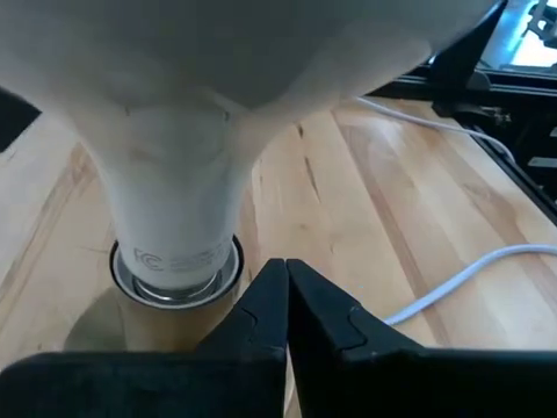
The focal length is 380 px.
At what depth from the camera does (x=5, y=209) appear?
21.8cm

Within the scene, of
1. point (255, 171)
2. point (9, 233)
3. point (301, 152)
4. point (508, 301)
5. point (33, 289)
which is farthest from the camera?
point (301, 152)

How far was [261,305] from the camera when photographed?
74mm

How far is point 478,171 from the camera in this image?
334 mm

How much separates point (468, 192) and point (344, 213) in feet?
0.378

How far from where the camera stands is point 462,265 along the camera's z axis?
24.2 cm

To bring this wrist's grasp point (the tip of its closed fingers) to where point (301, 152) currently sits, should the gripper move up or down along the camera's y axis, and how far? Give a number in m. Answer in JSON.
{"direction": "up", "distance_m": 0.067}

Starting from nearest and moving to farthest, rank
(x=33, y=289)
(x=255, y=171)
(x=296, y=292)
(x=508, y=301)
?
(x=296, y=292), (x=33, y=289), (x=508, y=301), (x=255, y=171)

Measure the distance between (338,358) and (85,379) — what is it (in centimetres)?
4.0

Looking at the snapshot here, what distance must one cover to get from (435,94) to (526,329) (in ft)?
0.959

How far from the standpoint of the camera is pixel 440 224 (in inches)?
10.63

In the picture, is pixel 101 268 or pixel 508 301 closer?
pixel 101 268

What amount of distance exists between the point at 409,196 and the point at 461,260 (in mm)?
64

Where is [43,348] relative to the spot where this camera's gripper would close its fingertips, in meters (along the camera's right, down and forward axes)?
(-0.108, 0.042, 0.049)

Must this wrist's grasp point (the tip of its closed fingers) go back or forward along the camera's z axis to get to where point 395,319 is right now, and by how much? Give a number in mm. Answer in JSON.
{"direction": "forward", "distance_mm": 92}

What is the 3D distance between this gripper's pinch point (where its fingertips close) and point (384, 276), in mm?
131

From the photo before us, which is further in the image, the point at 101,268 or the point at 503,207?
the point at 503,207

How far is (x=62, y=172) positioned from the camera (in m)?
0.251

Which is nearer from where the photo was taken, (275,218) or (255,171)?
(275,218)

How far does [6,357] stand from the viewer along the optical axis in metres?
0.154

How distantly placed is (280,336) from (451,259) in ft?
0.698

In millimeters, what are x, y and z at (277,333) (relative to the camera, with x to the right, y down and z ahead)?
(0, 21, 63)

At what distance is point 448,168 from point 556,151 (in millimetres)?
257

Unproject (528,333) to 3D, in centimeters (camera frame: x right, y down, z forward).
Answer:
(13.4, 6.7, 20.9)

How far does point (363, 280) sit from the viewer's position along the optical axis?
8.67 inches

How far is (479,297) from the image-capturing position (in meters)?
0.224

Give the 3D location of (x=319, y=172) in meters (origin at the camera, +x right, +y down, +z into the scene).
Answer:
(0.032, -0.029, 0.298)
